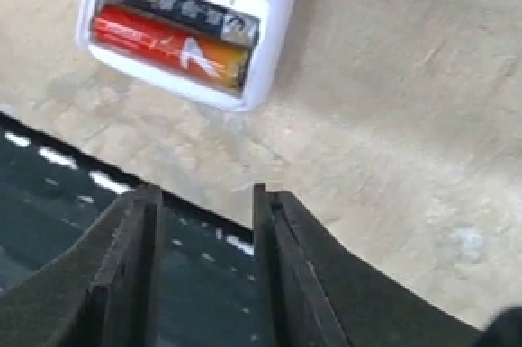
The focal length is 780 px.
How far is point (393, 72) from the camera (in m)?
0.196
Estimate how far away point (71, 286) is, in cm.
9.3
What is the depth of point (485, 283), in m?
0.201
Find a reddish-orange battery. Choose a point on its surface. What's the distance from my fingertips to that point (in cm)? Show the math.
Where the fingertips would meet: pixel (207, 201), depth ≈ 14.8 cm
Reddish-orange battery: pixel (195, 56), depth ≈ 20.1 cm
Ahead = object depth - fingertip depth = 20.1 - 14.8 = 5.3 cm
Right of the fingertips ≈ -0.4 cm
Down from the fingertips ≈ -2.8 cm
Distance = √(ahead² + right² + down²) = √(5.3² + (-0.4)² + (-2.8)²) = 6.0 cm
